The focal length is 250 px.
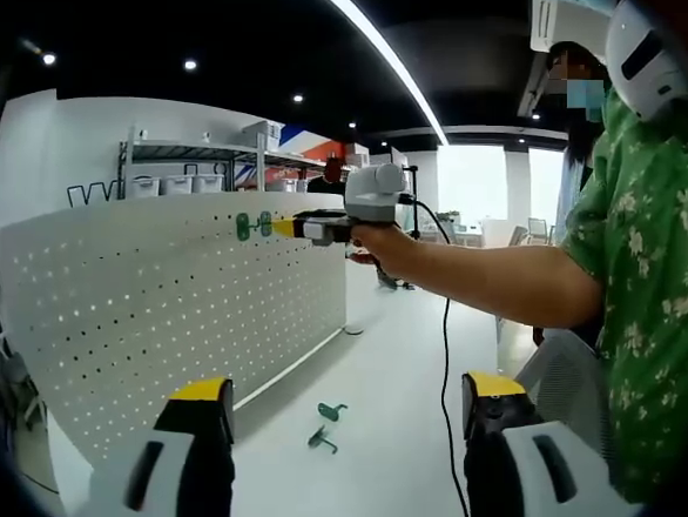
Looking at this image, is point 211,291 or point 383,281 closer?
point 211,291

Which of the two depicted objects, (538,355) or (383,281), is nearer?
(538,355)

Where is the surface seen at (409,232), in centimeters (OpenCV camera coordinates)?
(61.7, -25.2, 229.0)

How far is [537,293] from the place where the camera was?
211mm

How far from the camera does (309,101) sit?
3518 mm

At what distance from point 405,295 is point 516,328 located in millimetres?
2032

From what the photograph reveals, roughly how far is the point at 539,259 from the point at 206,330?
45.5cm

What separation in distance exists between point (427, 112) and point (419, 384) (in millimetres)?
3863

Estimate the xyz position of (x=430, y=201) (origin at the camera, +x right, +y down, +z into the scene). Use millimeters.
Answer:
(2017, -1338, 5463)

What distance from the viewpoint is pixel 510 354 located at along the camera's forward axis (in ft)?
5.555

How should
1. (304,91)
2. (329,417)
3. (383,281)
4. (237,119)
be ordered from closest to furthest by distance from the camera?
(329,417) < (383,281) < (237,119) < (304,91)

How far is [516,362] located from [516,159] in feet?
16.480

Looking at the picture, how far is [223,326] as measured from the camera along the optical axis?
34.9cm

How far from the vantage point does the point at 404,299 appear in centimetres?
89.9

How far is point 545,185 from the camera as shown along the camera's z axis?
4.116 metres

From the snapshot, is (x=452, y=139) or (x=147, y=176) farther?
(x=452, y=139)

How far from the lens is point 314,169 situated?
415.2 cm

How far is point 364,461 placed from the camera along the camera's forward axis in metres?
0.264

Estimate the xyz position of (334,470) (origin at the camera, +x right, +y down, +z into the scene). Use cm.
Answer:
(-1.4, 29.1, 24.9)

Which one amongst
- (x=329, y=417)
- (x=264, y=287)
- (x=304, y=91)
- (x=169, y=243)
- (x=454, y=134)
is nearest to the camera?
(x=169, y=243)

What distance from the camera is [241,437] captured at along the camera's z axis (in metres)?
0.296

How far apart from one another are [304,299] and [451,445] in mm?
409

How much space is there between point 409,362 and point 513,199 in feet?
18.940
